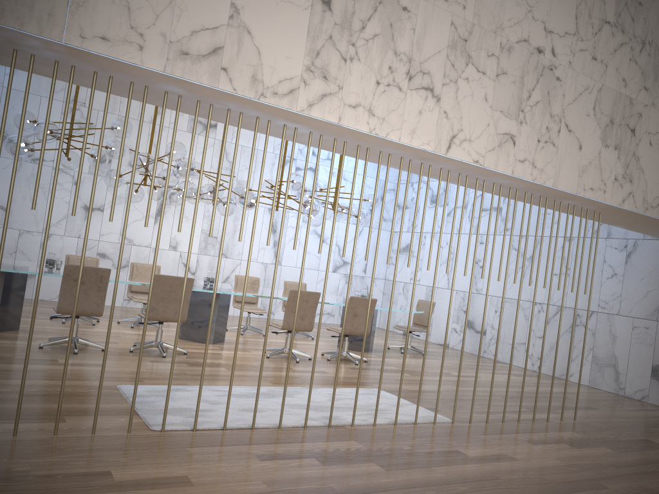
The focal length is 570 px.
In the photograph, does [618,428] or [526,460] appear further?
[618,428]

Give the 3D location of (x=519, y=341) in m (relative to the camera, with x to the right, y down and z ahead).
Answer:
(3.61, 1.81, 10.86)

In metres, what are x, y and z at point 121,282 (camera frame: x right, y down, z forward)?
(-2.56, 0.43, 7.04)

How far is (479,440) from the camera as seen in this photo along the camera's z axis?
203 inches

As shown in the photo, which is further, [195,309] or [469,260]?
[469,260]

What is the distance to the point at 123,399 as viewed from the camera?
488cm

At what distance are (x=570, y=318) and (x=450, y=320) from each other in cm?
297

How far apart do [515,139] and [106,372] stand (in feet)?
15.3

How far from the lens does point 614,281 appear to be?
9.40 m

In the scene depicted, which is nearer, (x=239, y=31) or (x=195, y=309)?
(x=239, y=31)

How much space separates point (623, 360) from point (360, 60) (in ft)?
23.4

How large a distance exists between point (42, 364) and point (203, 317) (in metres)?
2.86

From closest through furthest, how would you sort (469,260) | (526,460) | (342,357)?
1. (526,460)
2. (342,357)
3. (469,260)

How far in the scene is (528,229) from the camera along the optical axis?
6085 mm

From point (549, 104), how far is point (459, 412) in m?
3.37

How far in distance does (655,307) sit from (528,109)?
495cm

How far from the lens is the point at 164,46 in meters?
3.80

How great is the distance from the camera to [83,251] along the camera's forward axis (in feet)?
12.6

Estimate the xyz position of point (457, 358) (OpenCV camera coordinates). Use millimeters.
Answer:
(2415, 2100, 10736)

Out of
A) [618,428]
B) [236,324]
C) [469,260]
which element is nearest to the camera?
[618,428]

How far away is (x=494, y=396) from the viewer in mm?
7423

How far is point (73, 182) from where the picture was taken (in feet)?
35.7

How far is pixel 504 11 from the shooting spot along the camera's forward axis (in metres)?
5.39
